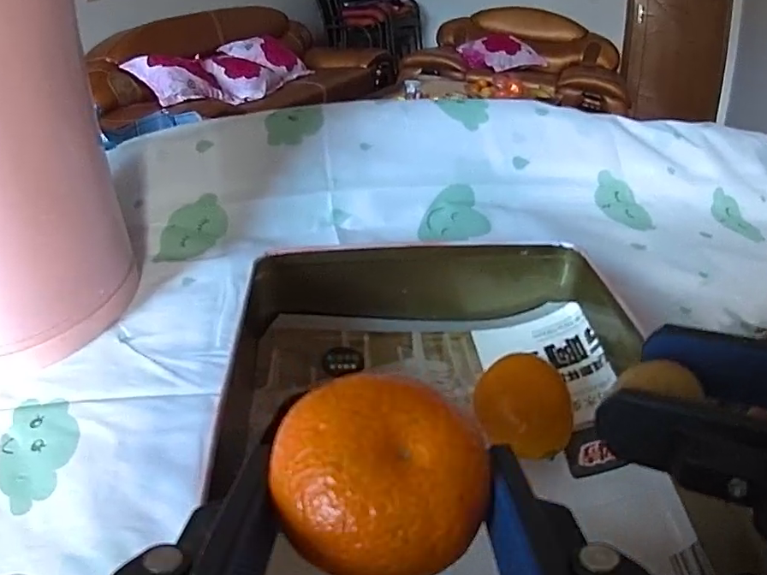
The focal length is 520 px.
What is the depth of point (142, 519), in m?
0.164
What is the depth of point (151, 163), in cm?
34.3
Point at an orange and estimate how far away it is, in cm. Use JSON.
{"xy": [379, 477], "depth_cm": 9.3}
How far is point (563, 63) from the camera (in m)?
3.142
